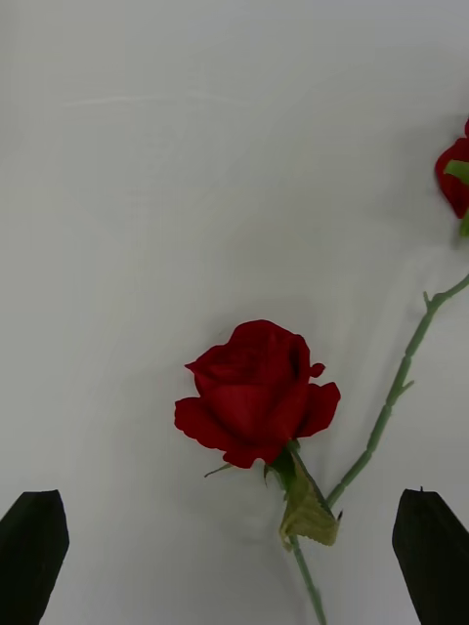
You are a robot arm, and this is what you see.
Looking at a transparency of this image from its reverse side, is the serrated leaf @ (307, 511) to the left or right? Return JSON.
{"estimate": "left"}
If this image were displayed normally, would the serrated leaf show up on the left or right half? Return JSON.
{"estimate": "right"}
